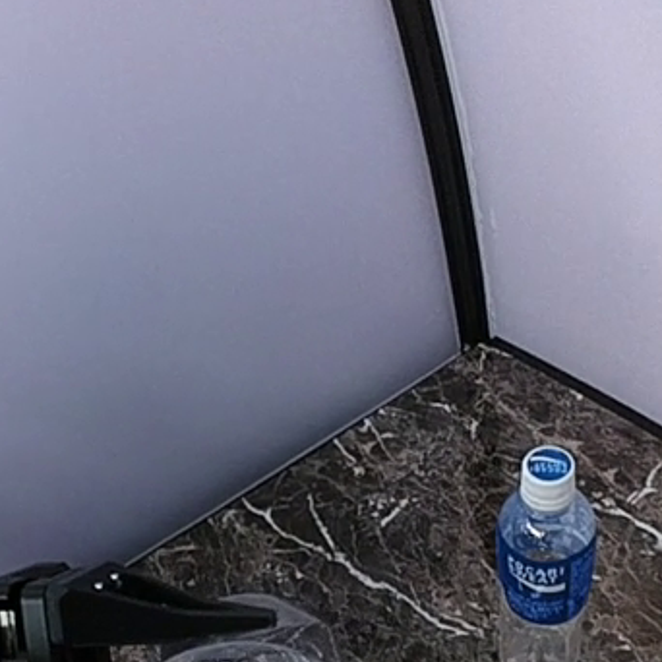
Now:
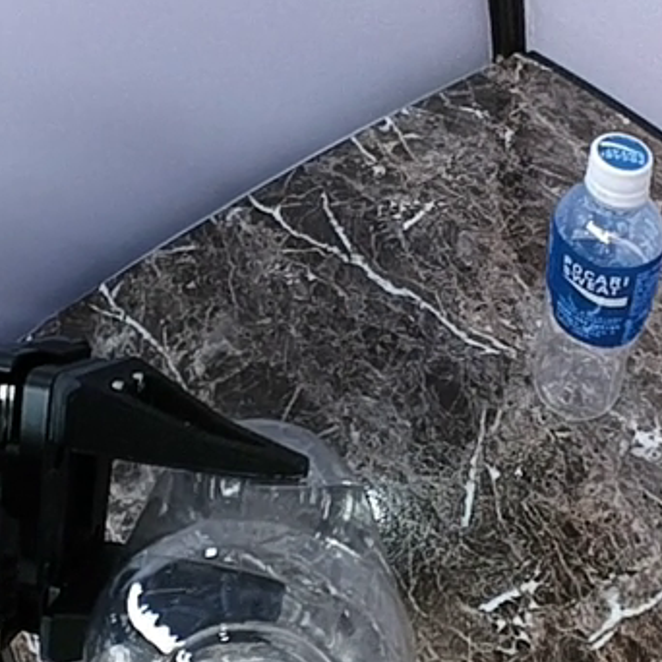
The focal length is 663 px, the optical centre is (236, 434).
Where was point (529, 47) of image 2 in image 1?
[492, 333]
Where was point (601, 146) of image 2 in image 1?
[530, 460]
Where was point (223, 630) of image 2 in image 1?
moved
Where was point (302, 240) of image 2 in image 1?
[291, 541]
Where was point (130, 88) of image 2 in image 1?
[136, 401]
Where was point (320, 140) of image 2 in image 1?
[304, 441]
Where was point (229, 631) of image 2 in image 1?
moved
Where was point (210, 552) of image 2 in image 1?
moved
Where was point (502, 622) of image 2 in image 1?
out of view
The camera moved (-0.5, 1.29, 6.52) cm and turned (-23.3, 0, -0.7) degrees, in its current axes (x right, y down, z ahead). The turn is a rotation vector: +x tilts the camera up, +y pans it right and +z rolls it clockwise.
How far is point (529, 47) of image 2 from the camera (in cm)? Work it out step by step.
Same point in image 1: (492, 333)
Lens distortion: too large to triangulate
Depth by eye ≈ 60.8 cm
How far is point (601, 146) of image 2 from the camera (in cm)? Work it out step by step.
Same point in image 1: (530, 460)
Lens distortion: too large to triangulate
Depth by eye ≈ 24.8 cm
